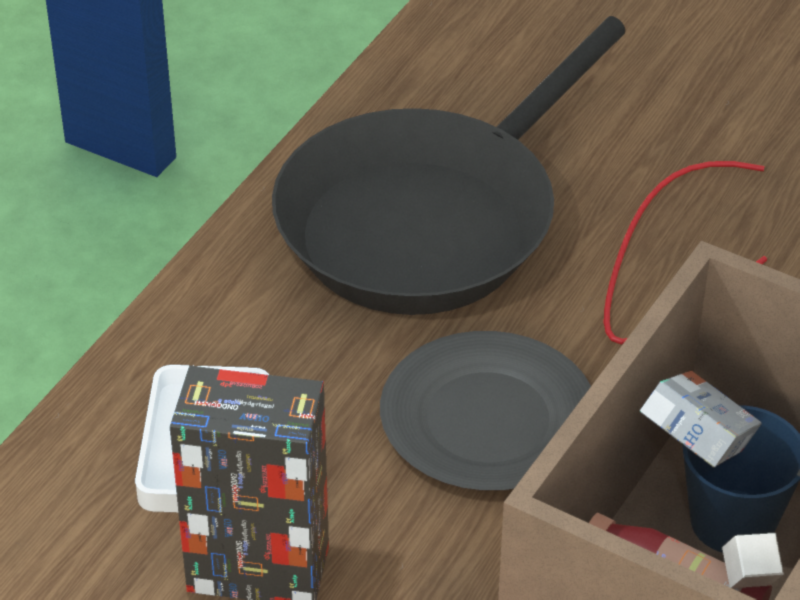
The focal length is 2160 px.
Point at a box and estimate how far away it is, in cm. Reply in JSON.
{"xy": [700, 417], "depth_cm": 150.6}
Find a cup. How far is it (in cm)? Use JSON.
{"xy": [744, 475], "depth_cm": 164.2}
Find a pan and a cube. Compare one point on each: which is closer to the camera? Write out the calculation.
Pan: at (424, 198), depth ≈ 189.5 cm
Cube: at (752, 560), depth ≈ 143.5 cm
Compare the depths: 143.5 < 189.5
Closer to the camera: cube
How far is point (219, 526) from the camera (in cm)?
152.8
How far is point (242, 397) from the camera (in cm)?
148.1
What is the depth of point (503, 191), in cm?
189.7
